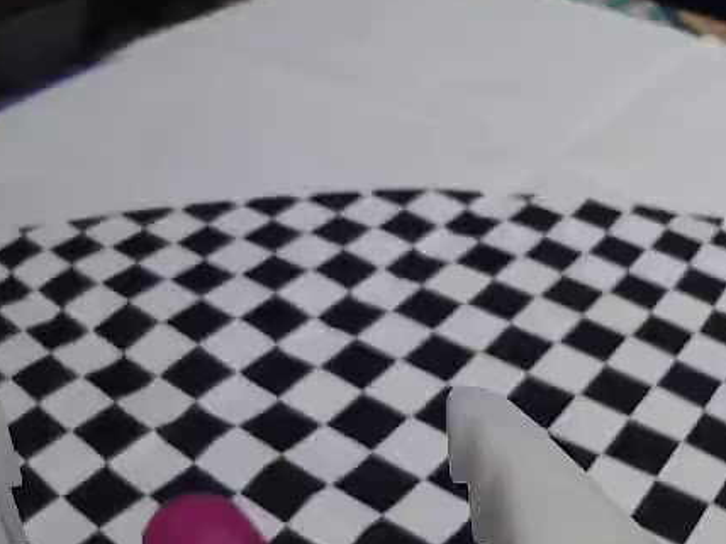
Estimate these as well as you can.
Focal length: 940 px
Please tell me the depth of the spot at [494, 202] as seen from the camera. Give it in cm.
The depth is 41.4cm.

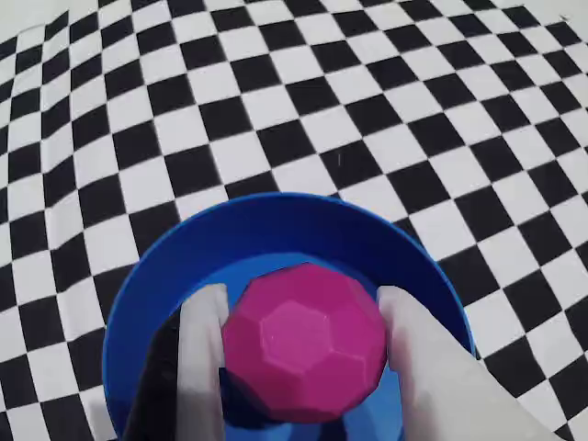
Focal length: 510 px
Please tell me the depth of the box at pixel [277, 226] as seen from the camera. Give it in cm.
The depth is 15.9cm.

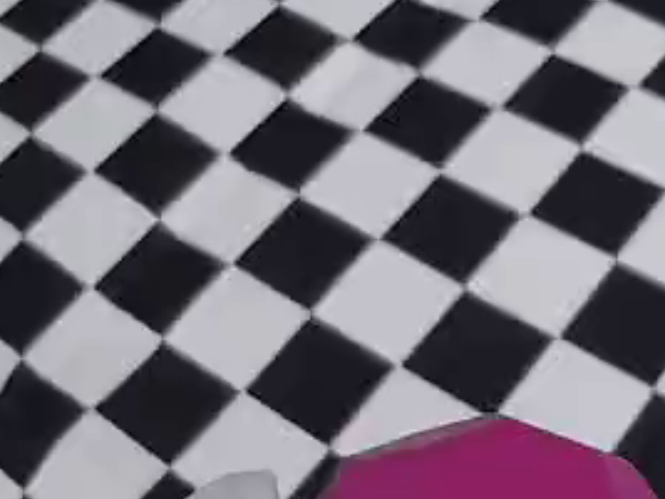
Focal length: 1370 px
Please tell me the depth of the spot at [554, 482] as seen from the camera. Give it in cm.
The depth is 10.5cm.

